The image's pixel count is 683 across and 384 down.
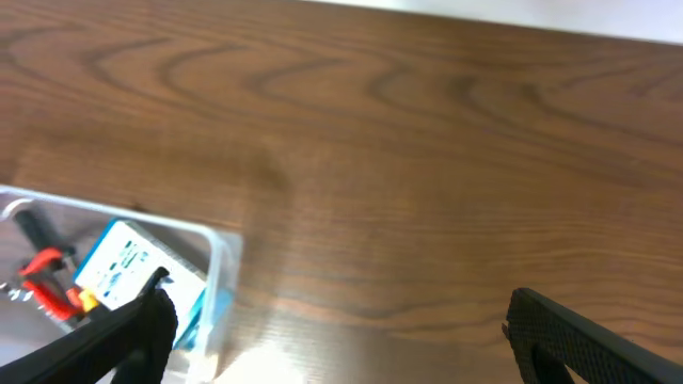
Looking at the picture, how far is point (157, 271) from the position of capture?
35.5 centimetres

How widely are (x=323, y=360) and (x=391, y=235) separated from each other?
0.15m

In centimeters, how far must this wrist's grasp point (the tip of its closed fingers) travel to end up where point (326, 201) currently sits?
28.2

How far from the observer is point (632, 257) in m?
0.35

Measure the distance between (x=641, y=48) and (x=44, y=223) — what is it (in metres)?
0.69

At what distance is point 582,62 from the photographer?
1.212 ft

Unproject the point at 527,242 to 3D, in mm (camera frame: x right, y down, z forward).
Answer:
(197, 54, 358)

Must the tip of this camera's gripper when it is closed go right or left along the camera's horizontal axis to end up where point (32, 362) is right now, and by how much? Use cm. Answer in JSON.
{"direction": "left", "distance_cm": 5.2}

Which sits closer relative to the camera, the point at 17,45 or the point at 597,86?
the point at 597,86

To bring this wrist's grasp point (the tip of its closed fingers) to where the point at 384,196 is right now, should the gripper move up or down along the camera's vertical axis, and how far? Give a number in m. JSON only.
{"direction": "up", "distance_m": 0.028}

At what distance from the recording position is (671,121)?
14.11 inches

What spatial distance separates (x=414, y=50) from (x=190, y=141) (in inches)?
10.64

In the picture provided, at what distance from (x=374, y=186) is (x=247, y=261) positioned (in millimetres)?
160

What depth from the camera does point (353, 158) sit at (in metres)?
0.38

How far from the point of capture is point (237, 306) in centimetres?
37.1

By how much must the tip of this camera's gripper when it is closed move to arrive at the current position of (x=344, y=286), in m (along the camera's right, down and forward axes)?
(0.006, 0.067, 0.272)

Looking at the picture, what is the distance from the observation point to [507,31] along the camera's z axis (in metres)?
0.38

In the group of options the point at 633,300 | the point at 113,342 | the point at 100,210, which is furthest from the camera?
the point at 100,210

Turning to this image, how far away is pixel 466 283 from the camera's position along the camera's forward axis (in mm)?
359

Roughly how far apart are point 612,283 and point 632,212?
0.08 m

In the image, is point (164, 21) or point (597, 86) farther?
point (164, 21)

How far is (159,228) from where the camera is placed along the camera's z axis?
1.257 ft

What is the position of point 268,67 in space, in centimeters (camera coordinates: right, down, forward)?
(-7.9, -13.9, 39.1)

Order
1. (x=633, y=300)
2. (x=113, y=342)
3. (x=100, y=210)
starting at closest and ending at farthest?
(x=113, y=342)
(x=633, y=300)
(x=100, y=210)

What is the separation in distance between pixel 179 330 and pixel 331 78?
1.021ft

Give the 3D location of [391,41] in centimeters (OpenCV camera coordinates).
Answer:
(5.9, -16.7, 38.5)

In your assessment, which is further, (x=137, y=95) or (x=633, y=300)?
(x=137, y=95)
